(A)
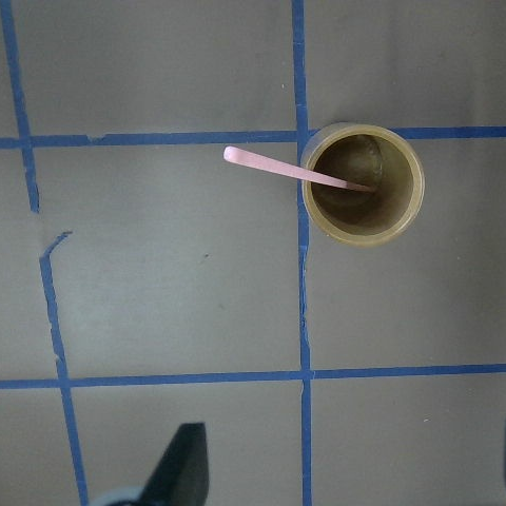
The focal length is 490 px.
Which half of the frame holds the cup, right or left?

Right.

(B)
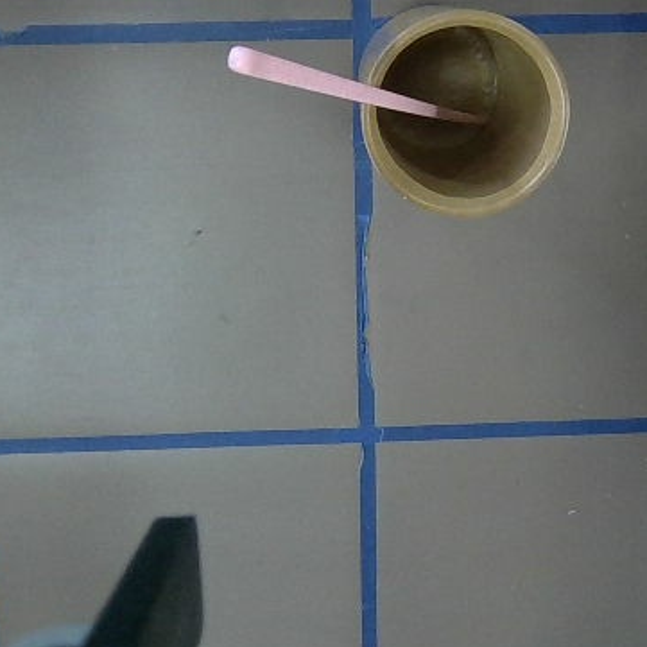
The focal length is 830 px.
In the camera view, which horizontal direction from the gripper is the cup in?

Right.

